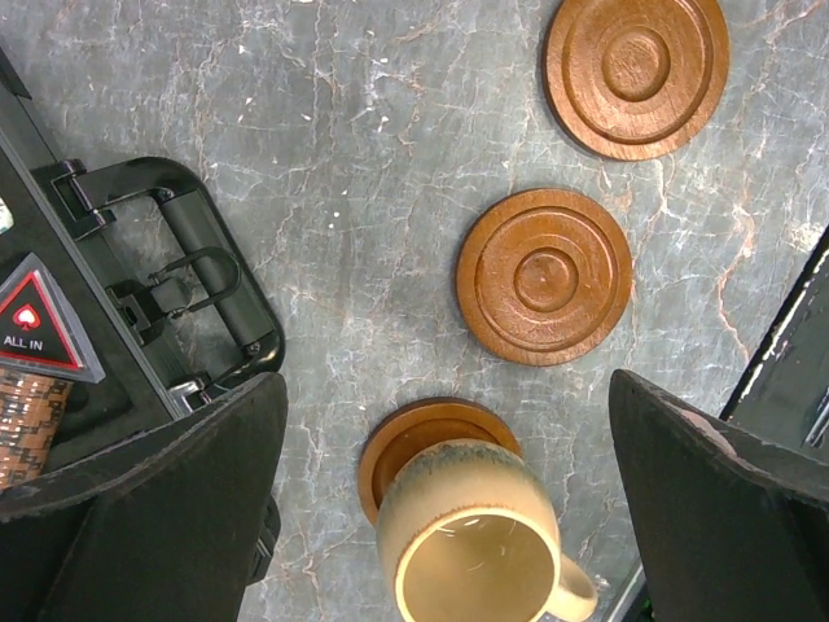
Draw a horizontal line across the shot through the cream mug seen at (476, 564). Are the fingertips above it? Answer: Yes.
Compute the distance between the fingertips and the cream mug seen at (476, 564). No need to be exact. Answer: That's about 9 inches.
